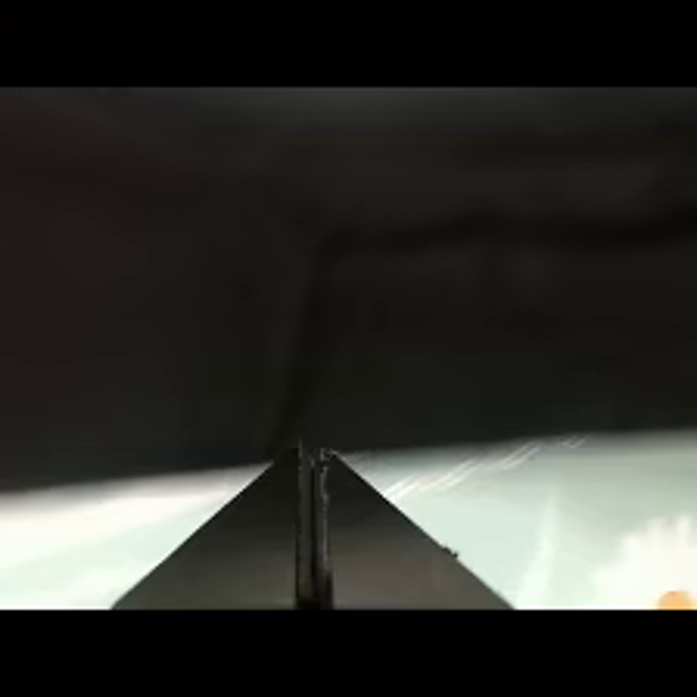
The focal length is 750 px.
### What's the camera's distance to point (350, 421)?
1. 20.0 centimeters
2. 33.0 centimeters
2

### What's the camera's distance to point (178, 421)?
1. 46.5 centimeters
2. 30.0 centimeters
2

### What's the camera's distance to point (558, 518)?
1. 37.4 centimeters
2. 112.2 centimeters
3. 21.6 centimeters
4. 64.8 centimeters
1

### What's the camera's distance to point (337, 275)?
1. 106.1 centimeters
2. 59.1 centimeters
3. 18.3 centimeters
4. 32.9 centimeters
4

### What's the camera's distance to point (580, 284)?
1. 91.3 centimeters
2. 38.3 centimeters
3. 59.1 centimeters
2

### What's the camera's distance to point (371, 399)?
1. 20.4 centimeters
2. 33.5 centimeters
2

